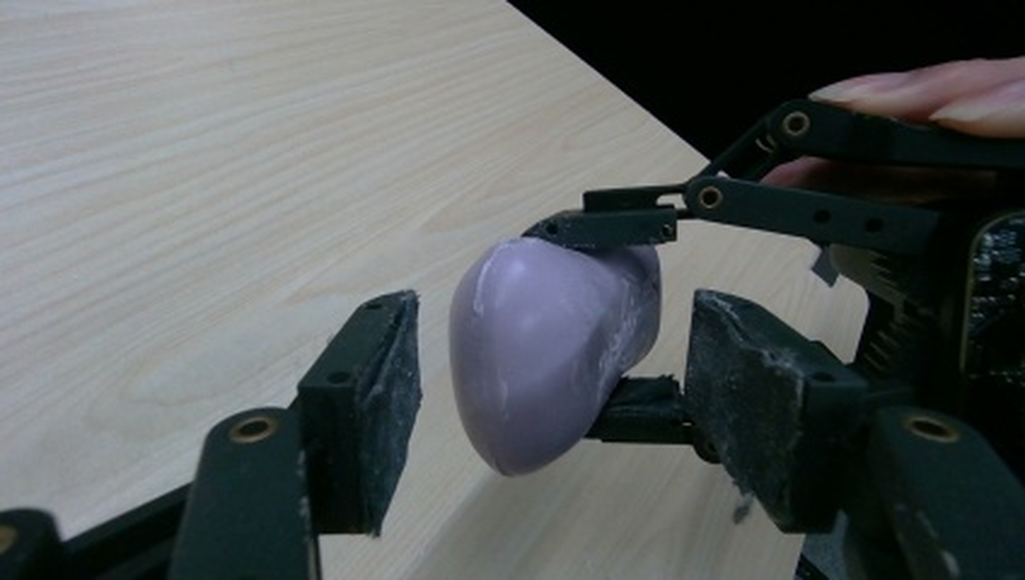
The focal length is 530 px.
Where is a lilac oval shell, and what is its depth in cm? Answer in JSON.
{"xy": [557, 308], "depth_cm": 11.3}
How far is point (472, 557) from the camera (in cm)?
20.7
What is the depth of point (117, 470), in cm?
18.2
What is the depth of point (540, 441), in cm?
11.3
